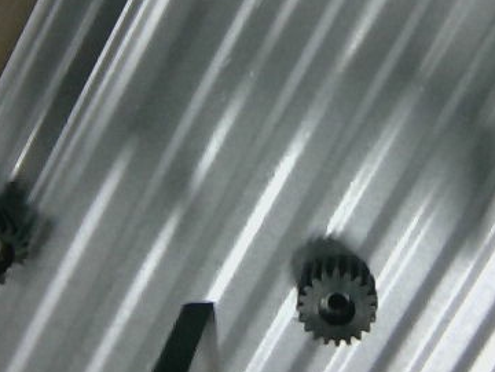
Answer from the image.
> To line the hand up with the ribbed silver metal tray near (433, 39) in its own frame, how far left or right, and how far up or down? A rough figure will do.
The gripper should go 2 centimeters right and 7 centimeters up.
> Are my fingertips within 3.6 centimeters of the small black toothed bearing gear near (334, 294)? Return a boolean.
true
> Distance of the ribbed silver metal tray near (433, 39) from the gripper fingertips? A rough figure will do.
7 centimeters from the fingertips.
